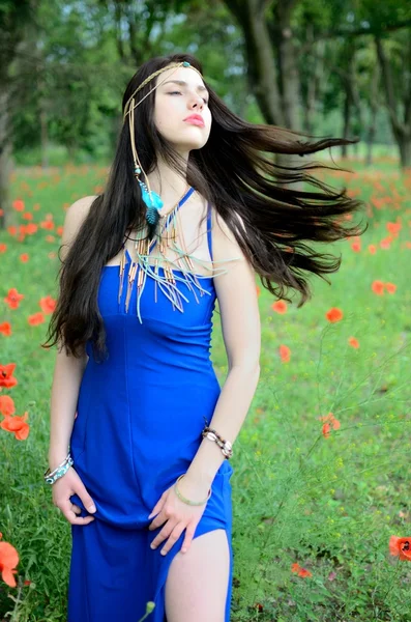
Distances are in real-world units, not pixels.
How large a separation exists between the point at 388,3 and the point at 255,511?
10803 mm

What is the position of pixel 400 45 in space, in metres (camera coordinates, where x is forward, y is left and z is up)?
(20.47, -5.54, 7.57)

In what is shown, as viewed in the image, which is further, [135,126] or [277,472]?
[277,472]

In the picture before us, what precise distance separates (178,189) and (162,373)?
52 cm

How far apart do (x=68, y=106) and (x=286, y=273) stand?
7.27 metres

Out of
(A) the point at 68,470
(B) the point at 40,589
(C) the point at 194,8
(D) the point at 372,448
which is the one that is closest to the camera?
(A) the point at 68,470

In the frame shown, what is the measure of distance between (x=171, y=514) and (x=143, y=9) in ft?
50.7

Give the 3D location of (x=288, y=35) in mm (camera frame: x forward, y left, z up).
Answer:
(10672, -1230, 4083)

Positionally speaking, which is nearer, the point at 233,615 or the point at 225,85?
the point at 233,615

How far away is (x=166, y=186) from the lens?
197 cm

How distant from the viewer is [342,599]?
228cm

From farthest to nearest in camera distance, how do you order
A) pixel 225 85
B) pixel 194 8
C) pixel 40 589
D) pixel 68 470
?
pixel 225 85
pixel 194 8
pixel 40 589
pixel 68 470

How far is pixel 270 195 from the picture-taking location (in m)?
2.23

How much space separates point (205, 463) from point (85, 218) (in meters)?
0.76

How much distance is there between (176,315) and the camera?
1810 mm

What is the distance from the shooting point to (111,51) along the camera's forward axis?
2142cm

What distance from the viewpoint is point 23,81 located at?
884 centimetres

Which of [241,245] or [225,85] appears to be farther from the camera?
[225,85]

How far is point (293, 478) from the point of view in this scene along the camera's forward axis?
88.0 inches

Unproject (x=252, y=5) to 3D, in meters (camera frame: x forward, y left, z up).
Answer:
(9.51, -0.62, 4.03)

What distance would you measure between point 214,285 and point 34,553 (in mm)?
965

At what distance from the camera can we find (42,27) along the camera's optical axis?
9328mm

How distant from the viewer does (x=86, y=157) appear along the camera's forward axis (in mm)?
41781
